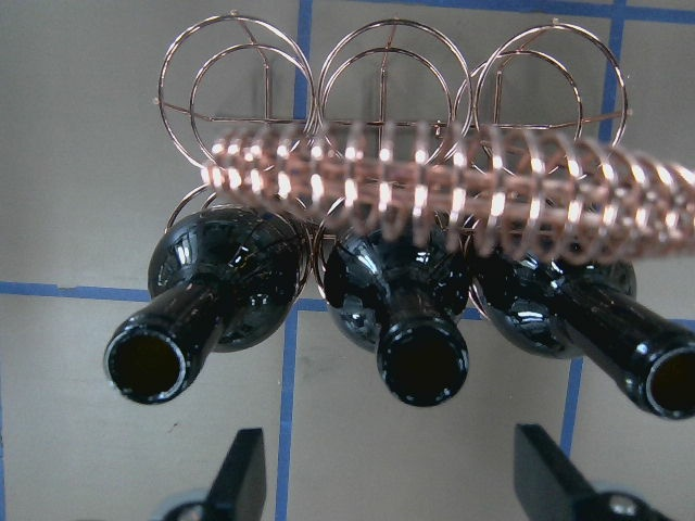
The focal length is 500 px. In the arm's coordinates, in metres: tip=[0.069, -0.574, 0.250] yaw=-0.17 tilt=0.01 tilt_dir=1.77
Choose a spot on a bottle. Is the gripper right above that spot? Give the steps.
Bottle: pixel (228, 265)
Spot straight below the gripper: (367, 307)
Offset right in the image ≈ -0.063 m
Offset up in the image ≈ 0.053 m
Image right, in the arm's axes = (cos(yaw), sin(yaw)) = (cos(-0.17), sin(-0.17)) = (0.986, -0.169)
Image up, in the arm's axes = (-sin(yaw), cos(yaw)) = (0.169, 0.986)
Move = offset right × image right + offset up × image up = -0.063 × (0.986, -0.169) + 0.053 × (0.169, 0.986) = (-0.053, 0.063) m
New position = tip + move = (0.069, -0.574) + (-0.053, 0.063) = (0.016, -0.511) m
Distance to move = √((-0.053)² + 0.063²) = 0.082 m
Lined up (within 0.02 m)? 0.082 ≥ 0.02, so no
